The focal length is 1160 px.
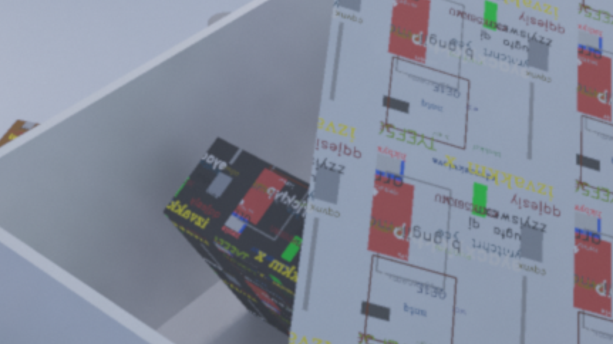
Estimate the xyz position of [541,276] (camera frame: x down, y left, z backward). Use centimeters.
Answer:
(5.6, -12.5, -64.3)

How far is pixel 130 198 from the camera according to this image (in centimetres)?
74.5

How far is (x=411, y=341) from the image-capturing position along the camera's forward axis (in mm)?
599

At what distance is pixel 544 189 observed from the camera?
666mm

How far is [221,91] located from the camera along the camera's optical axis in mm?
779

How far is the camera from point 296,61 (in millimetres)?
839

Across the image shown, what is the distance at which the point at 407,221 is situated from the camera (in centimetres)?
62.5

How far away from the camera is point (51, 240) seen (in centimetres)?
69.9

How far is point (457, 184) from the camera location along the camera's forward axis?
2.117 ft

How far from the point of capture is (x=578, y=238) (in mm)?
662
